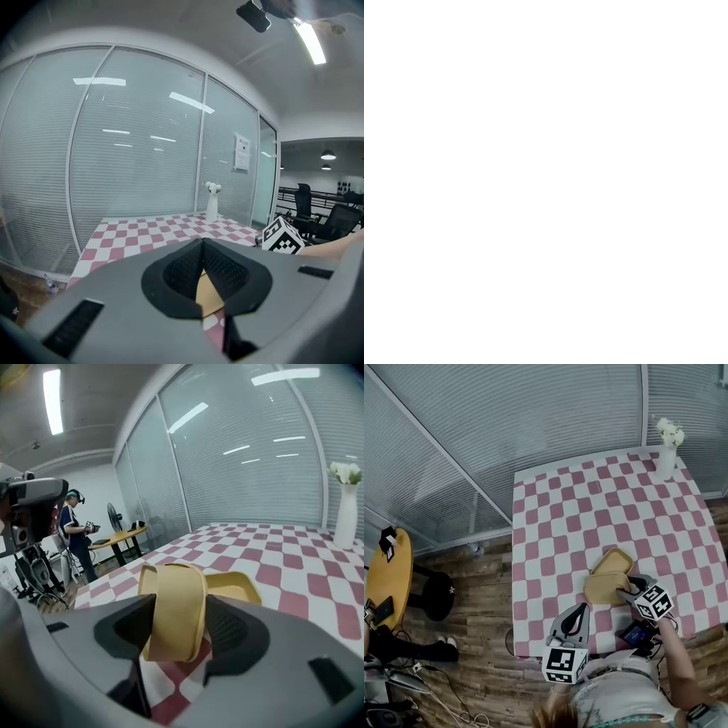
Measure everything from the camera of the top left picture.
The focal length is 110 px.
Input: Estimate how far from the lens point [186, 114] is. No need to be exact. Spell it out.
Output: Three feet
Input: From where the camera stands, is point [272, 161] or point [249, 177] closer?
Output: Point [249, 177]
Input: Which is at a greater distance from the camera, point [251, 107] or point [120, 198]?
Output: Point [251, 107]
Input: Work out how far point [249, 177] is from point [272, 161]. No need to be exact. Spell it out.
Output: Three feet
